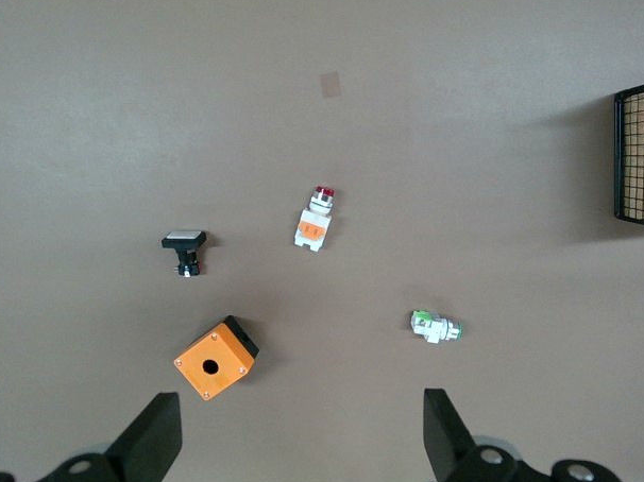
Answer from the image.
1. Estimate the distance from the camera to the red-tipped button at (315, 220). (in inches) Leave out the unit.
20.9
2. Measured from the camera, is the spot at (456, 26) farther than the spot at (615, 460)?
No
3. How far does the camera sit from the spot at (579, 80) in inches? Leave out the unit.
19.4
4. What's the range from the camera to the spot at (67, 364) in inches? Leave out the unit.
25.0
